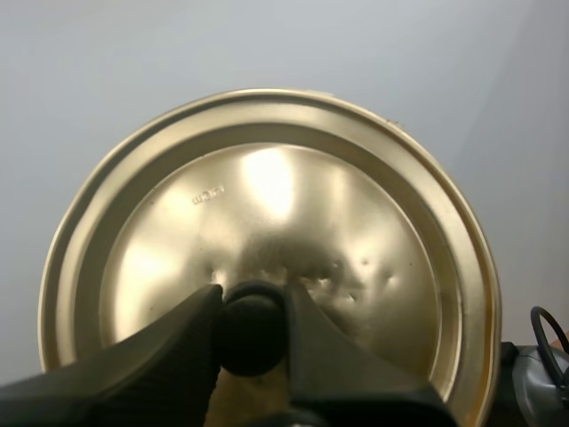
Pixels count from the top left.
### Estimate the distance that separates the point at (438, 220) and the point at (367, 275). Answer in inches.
Roughly 1.3 inches

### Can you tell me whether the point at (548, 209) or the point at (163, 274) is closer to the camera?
The point at (163, 274)

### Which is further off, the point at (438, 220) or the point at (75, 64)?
The point at (75, 64)

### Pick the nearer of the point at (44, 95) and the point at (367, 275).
The point at (367, 275)

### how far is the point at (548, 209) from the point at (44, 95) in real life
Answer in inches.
Roughly 29.6 inches

